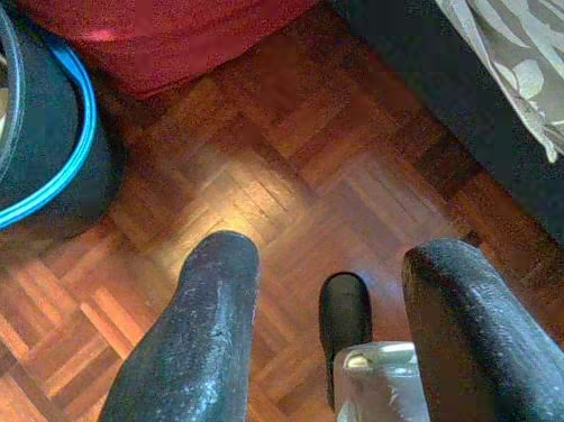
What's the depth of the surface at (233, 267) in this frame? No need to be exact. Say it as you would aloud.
eight centimetres
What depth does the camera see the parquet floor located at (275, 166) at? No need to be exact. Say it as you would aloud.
sixty-seven centimetres
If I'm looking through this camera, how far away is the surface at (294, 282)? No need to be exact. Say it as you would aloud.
sixty-five centimetres
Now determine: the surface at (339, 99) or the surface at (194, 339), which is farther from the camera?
the surface at (339, 99)
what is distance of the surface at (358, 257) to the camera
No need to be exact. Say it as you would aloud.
sixty-four centimetres
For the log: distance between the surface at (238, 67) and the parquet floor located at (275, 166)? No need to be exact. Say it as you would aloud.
sixteen centimetres
